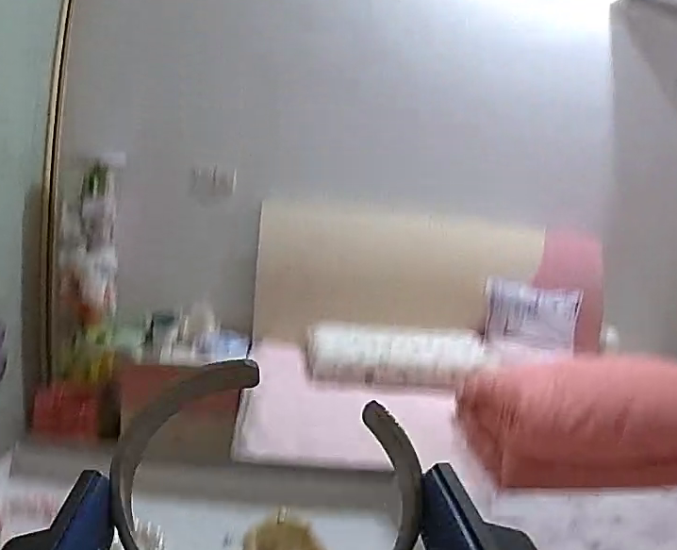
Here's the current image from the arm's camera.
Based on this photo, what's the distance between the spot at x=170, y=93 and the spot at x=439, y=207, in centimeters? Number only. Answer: 119.8
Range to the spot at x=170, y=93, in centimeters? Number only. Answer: 224.8
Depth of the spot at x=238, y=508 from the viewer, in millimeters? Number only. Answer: 420
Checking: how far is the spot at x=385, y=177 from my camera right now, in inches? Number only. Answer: 92.6
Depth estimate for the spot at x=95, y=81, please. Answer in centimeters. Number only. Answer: 221.2
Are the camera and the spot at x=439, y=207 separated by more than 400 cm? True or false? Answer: false
